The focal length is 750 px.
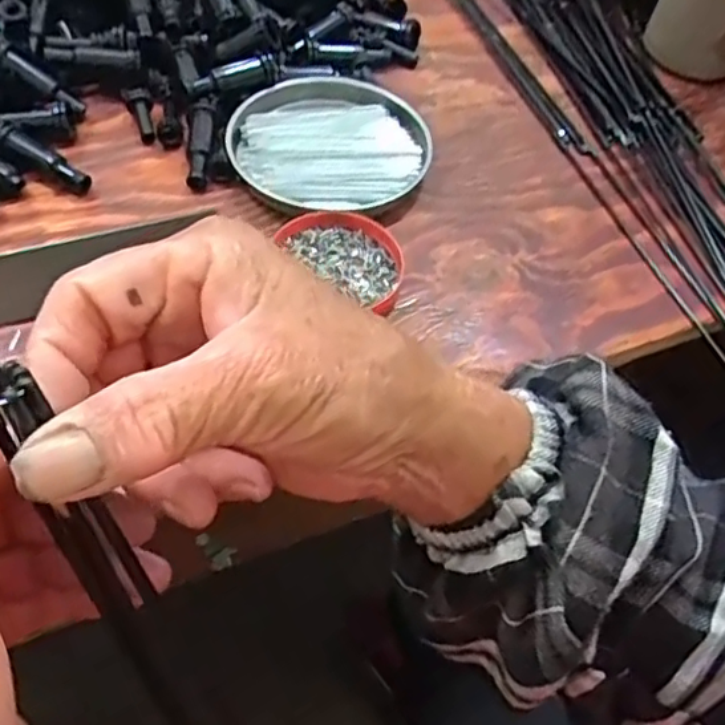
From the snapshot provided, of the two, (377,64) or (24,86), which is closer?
(24,86)

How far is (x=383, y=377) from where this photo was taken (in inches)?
7.93

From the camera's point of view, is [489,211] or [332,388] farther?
[489,211]

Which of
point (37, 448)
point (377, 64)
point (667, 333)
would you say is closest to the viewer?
point (37, 448)

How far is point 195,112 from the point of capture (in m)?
0.519

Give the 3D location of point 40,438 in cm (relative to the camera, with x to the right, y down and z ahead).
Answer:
(-7.1, 1.7, 16.6)

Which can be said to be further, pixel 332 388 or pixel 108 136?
pixel 108 136

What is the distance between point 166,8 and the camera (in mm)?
540

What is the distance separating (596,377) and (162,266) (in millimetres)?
138

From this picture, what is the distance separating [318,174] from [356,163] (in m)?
0.032

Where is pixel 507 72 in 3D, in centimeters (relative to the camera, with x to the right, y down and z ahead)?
(11.8, -23.6, 61.3)

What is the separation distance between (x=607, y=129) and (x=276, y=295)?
1.488 ft

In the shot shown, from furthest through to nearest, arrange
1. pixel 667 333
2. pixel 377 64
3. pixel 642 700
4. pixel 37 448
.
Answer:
pixel 377 64, pixel 667 333, pixel 642 700, pixel 37 448

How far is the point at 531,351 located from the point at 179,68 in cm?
32.1

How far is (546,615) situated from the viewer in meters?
0.227

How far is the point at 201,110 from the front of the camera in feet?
1.703

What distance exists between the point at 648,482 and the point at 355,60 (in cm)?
44.3

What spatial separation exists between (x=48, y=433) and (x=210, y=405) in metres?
0.036

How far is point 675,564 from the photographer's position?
0.800 ft

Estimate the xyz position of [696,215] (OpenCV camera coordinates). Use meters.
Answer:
(0.229, -0.101, 0.517)

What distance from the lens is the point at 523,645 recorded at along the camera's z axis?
233 millimetres

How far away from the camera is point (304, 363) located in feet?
0.617

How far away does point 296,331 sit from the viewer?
19.5 cm
